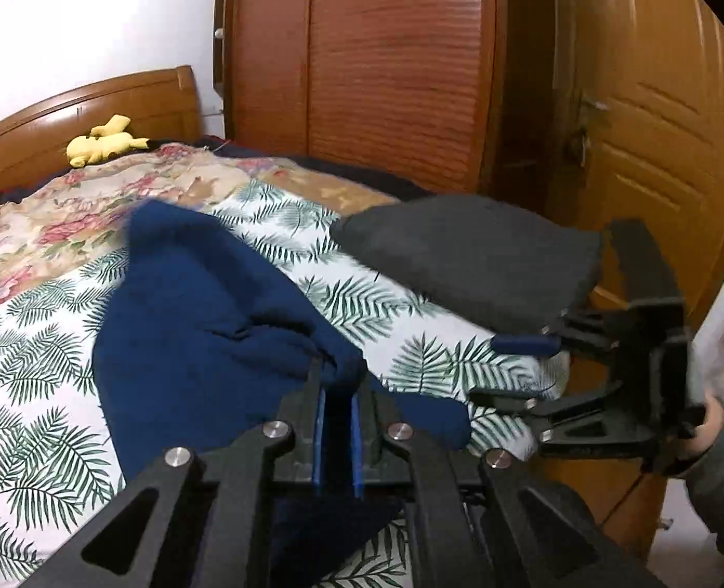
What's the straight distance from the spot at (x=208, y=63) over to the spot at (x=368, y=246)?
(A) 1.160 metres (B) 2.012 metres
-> B
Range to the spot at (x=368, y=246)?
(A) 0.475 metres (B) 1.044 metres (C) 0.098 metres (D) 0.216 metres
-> A
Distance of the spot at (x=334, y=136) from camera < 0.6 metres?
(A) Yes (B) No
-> B
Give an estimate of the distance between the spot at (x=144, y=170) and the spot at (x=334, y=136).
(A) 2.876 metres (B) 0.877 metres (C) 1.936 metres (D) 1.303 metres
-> B
